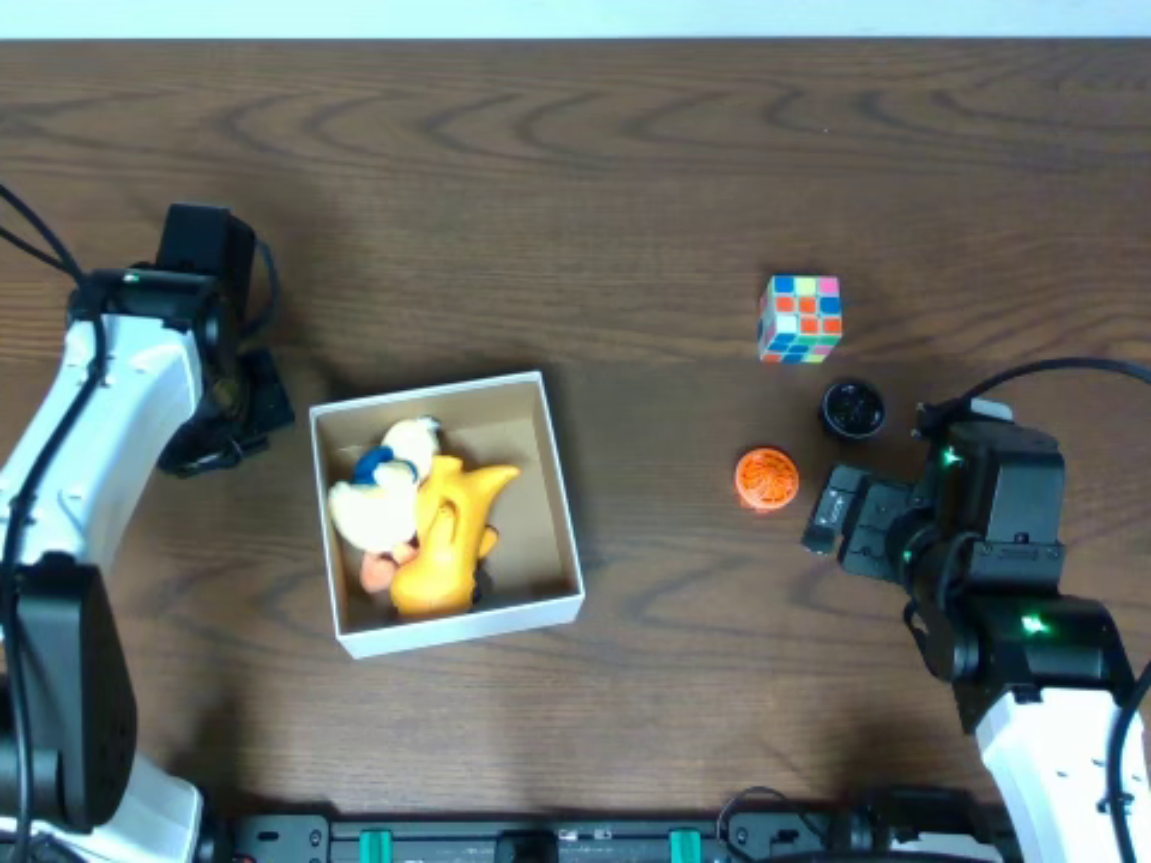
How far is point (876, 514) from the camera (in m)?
0.72
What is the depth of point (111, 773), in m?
0.48
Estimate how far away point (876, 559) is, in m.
0.73
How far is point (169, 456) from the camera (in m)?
0.77
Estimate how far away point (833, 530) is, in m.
0.75
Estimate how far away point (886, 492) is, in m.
0.72
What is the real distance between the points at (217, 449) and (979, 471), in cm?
48.7
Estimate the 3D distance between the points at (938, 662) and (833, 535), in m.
0.18
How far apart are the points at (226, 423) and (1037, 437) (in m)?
0.50
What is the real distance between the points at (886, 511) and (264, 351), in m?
0.44
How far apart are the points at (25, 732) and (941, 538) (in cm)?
52.2
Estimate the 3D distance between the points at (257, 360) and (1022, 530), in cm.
50.3
